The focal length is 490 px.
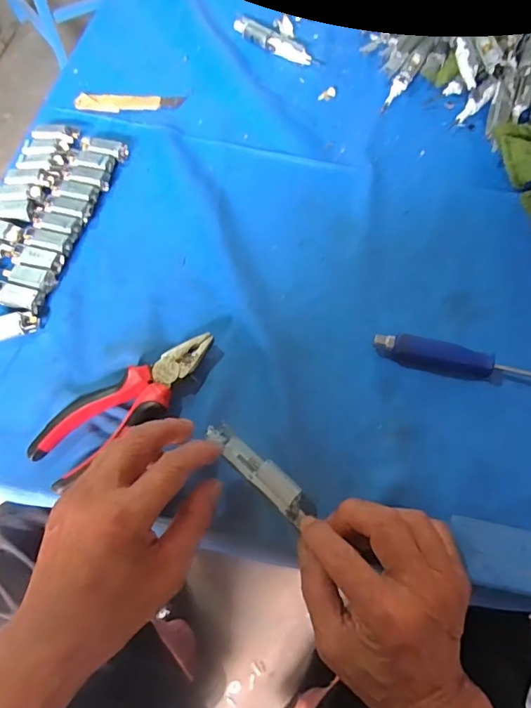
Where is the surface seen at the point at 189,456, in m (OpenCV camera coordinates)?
(-0.046, 0.062, 0.295)

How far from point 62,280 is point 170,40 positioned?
338 mm

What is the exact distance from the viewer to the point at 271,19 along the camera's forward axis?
585 millimetres

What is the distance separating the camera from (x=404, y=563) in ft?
0.94

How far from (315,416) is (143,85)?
42.4cm

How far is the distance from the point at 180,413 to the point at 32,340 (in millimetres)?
144

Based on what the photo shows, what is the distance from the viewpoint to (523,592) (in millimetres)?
321

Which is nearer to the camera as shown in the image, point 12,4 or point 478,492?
point 478,492

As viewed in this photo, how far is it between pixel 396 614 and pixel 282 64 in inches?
21.68

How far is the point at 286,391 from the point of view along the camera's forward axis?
0.38m

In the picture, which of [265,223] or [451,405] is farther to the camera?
[265,223]

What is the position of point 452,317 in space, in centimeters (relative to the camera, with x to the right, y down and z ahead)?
(15.7, -3.1, 40.9)

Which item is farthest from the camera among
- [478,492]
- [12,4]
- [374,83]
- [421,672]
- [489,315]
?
[12,4]

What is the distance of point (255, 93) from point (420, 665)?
0.54 metres

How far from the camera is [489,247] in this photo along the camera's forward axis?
1.435ft

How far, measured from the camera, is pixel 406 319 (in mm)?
408

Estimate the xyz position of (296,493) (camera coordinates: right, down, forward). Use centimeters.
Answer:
(2.1, 9.5, 33.4)

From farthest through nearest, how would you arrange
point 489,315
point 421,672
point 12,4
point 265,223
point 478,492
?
point 12,4, point 265,223, point 489,315, point 478,492, point 421,672

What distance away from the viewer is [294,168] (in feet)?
1.58

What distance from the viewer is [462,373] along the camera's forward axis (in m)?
0.38

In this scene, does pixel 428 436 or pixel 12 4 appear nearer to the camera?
pixel 428 436

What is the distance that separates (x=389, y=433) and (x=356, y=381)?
4.7 cm

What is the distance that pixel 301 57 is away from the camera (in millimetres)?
543
